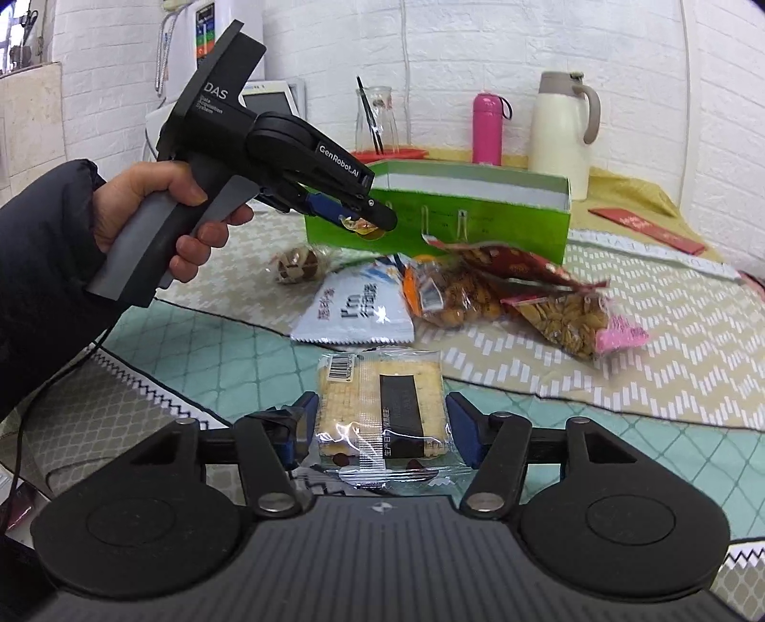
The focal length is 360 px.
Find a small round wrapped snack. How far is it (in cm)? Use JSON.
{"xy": [297, 266], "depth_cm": 30.7}
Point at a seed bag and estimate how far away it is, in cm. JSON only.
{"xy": [569, 321], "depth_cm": 20.7}
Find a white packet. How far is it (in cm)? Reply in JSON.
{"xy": [356, 311], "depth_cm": 23.6}
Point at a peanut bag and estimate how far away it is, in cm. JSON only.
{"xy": [454, 297], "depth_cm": 23.3}
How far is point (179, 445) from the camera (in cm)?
7.3
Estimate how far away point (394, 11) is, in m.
0.626
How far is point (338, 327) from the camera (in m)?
0.233
